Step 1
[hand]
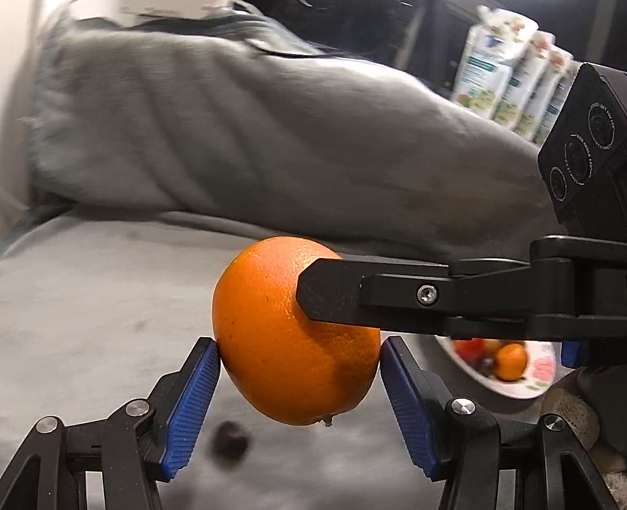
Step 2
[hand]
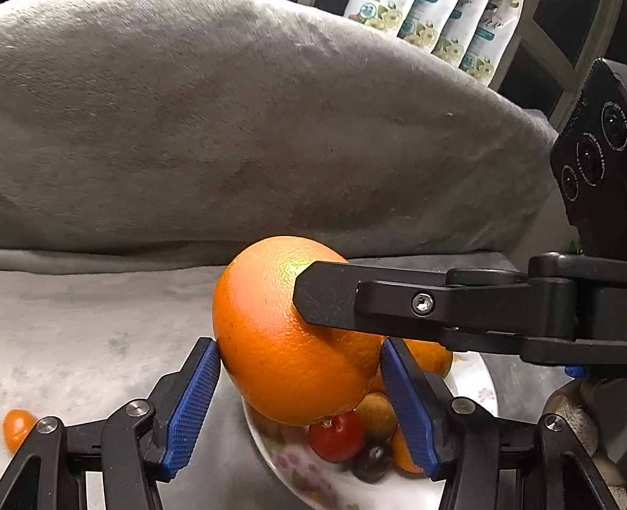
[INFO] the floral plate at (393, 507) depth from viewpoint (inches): 5.2
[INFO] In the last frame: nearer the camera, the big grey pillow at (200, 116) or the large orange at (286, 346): large orange
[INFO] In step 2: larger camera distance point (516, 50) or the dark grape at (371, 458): point (516, 50)
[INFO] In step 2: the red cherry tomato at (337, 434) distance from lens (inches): 5.9
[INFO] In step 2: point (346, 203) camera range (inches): 10.0
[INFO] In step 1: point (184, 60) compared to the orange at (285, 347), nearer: orange at (285, 347)
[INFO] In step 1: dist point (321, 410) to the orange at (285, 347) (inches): 1.0
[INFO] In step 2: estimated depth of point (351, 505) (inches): 4.9
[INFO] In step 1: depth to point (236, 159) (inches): 11.6
